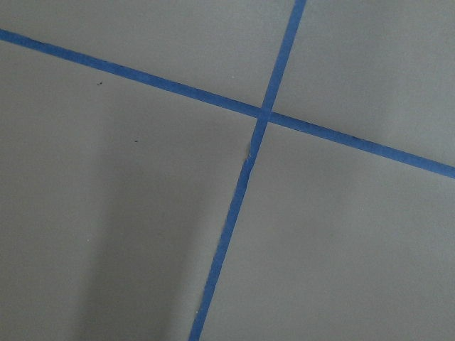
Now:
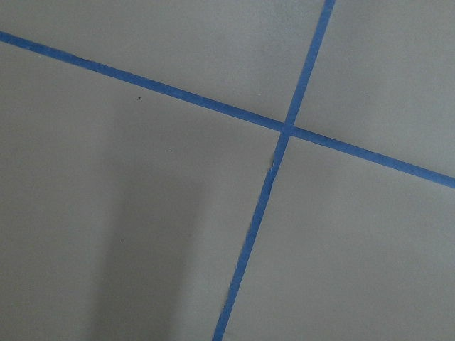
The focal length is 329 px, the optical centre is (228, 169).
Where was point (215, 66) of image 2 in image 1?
[184, 47]
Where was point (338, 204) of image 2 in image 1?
[323, 197]
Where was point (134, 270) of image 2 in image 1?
[100, 272]
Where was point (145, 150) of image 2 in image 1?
[108, 142]
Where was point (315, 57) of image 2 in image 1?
[294, 34]
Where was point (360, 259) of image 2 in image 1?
[347, 258]
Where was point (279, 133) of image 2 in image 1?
[255, 119]
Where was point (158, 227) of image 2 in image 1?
[124, 226]
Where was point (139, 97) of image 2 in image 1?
[101, 83]
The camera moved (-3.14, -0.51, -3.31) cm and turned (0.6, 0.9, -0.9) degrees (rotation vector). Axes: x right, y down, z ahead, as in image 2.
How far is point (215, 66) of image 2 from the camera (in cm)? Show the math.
In image 1: (184, 47)
Lens distortion: small
Without the rotation = (184, 47) rotated by (-0.6, -0.9, 0.9) degrees = (181, 50)
Shift in x = 181 − 215 = -34 px
Pixels from centre = 181 − 228 = -47 px
Depth = (focal length × move right − pixels from centre × move ahead) / shift = (329 × (-3.14) − (-47) × (-3.31)) / (-34) = (-1033.06 − 155.57) / (-34) = -1188.63 / (-34) = 35.0 cm
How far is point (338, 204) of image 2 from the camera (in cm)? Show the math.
In image 1: (323, 197)
Lens distortion: small
Without the rotation = (323, 197) rotated by (-0.6, -0.9, 0.9) degrees = (317, 202)
Shift in x = 317 − 338 = -21 px
Pixels from centre = 317 − 228 = 89 px
Depth = (focal length × move right − pixels from centre × move ahead) / shift = (329 × (-3.14) − 89 × (-3.31)) / (-21) = (-1033.06 − (-294.59)) / (-21) = -738.47 / (-21) = 35.2 cm
